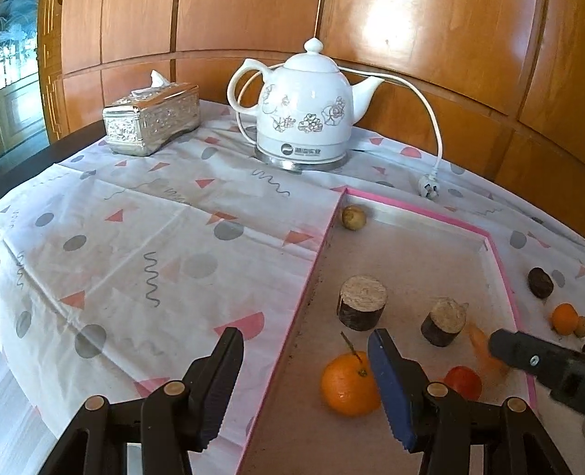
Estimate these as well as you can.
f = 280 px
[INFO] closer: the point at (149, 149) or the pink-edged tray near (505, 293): The pink-edged tray near (505, 293)
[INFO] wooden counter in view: No
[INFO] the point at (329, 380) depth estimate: 14 cm
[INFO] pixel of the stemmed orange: (349, 383)
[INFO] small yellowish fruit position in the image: (354, 217)
